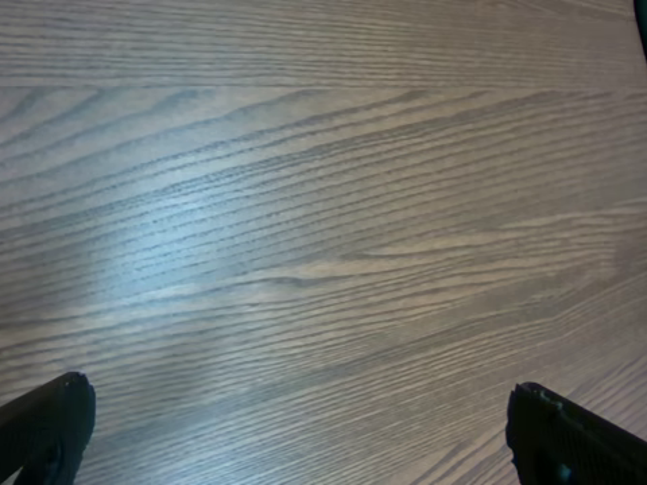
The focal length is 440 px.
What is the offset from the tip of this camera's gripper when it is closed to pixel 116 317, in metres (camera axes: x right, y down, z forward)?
(-0.111, 0.008, 0.145)

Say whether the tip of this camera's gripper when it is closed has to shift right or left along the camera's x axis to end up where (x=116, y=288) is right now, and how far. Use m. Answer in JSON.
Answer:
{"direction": "left", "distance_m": 0.111}

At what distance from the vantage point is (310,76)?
1.015 ft

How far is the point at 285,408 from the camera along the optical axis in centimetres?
28.4

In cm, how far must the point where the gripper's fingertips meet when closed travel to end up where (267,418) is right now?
20.1

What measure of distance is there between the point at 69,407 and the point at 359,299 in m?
0.244

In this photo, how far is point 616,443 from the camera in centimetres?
6.8

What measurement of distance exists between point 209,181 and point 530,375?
32.3 centimetres

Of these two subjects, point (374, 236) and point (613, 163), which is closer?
point (374, 236)

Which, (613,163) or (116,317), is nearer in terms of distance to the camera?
(116,317)

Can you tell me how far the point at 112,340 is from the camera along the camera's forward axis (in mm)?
238

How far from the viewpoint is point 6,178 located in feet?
0.720

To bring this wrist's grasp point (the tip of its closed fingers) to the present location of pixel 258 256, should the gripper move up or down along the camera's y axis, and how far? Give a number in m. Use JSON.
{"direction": "up", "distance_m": 0.025}

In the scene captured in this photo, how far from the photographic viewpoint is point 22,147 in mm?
224

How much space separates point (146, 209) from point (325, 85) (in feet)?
0.505

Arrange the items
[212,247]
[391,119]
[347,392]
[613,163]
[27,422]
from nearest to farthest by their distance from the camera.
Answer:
[27,422], [212,247], [347,392], [391,119], [613,163]

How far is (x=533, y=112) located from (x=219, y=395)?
37.2 centimetres

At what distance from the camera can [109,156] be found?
0.800 feet

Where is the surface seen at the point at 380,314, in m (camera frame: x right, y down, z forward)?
(0.042, 0.053, 0.323)

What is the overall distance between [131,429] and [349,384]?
0.470 feet

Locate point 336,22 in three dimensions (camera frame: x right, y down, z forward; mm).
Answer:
(9, -162, 322)

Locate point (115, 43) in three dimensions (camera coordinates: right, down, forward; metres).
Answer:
(-0.122, -0.116, 0.249)

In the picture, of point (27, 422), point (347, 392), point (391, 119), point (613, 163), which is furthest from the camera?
point (613, 163)

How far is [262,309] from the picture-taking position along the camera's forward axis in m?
0.281

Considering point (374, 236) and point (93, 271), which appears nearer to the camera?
point (93, 271)

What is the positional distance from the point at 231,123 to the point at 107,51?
3.19 inches

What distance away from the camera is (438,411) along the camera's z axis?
1.124 ft
